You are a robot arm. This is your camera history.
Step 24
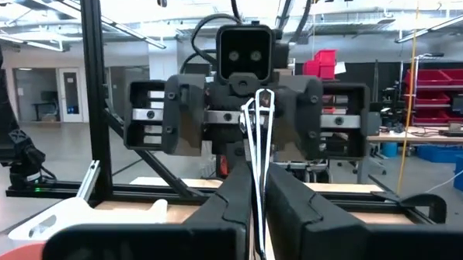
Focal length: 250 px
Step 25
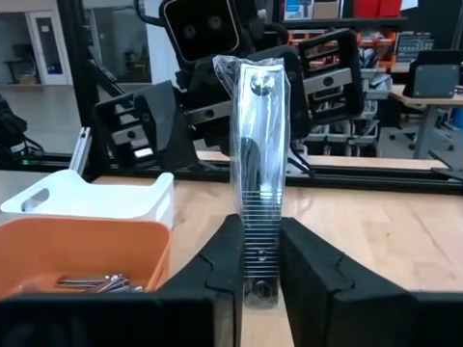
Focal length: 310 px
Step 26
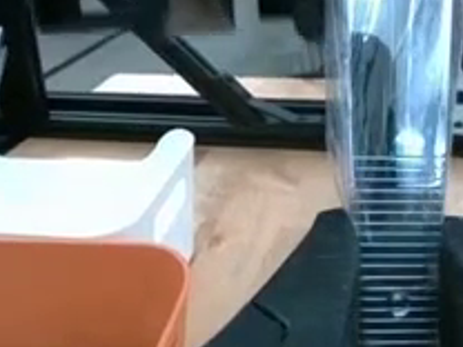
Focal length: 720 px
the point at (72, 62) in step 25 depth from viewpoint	0.576 metres
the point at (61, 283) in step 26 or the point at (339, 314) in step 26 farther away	The point at (61, 283) in step 26
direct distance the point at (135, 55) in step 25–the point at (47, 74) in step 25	1.387 metres
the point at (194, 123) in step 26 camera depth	0.660 metres
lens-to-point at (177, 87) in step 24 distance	0.185 metres
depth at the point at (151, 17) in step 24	4.345 metres
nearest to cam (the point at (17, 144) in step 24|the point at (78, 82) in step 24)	The point at (17, 144) in step 24
